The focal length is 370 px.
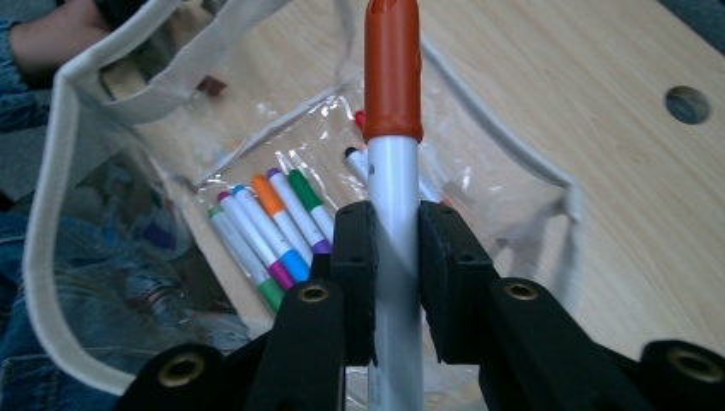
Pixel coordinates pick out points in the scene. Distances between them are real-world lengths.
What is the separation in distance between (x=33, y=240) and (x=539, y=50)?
1.574ft

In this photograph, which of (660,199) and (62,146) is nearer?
(62,146)

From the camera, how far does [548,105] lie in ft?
1.330

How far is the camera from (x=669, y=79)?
0.417 meters

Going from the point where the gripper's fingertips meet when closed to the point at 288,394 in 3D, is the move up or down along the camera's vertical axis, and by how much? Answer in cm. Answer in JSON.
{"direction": "down", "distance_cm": 1.8}

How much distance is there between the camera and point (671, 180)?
0.380 meters

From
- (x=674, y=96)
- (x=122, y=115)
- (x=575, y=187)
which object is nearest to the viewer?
(x=575, y=187)

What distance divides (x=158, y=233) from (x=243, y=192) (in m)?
0.097

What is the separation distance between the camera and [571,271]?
0.154 meters

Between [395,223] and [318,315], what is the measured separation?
0.038 metres

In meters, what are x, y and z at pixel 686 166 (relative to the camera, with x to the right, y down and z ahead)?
(0.338, -0.040, 0.384)

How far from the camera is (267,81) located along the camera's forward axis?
41.1cm

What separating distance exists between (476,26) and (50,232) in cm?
44.7

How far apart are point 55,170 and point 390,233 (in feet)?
0.522

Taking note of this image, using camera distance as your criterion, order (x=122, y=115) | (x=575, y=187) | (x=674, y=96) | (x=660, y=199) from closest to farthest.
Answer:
(x=575, y=187) < (x=122, y=115) < (x=660, y=199) < (x=674, y=96)

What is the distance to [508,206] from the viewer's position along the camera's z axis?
0.369m

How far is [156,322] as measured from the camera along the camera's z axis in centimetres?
33.6

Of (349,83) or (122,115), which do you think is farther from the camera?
(349,83)

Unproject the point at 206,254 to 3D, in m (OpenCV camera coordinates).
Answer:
(-0.146, 0.046, 0.348)

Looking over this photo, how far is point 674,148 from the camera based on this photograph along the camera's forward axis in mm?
391

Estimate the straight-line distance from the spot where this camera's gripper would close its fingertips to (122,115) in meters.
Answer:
0.185

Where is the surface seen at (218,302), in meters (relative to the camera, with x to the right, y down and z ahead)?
(-0.133, 0.089, 0.342)

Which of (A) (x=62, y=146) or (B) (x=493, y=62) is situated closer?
(A) (x=62, y=146)

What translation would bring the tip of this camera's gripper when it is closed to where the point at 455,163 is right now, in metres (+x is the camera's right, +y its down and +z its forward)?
(0.088, -0.050, 0.270)

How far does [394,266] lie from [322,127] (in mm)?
318

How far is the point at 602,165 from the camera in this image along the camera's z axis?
0.384 metres

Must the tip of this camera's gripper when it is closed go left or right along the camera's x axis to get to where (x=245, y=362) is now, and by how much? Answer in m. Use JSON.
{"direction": "left", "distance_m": 0.029}
